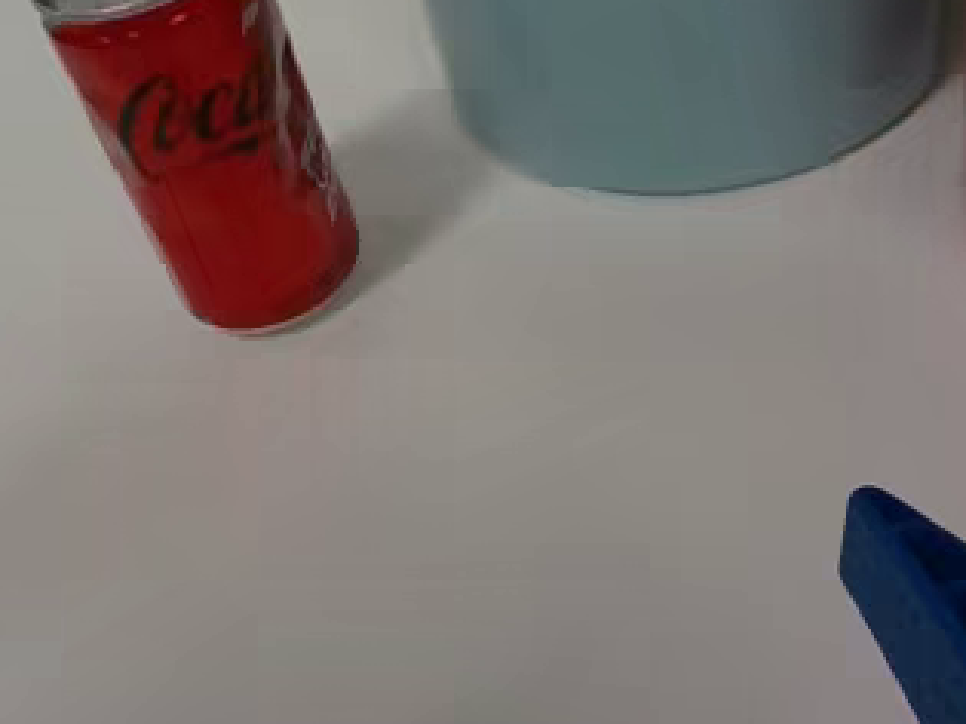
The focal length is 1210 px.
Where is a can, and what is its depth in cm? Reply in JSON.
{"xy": [200, 111], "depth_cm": 27.2}
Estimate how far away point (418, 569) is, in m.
0.252
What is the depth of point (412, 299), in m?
0.314
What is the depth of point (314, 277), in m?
0.312
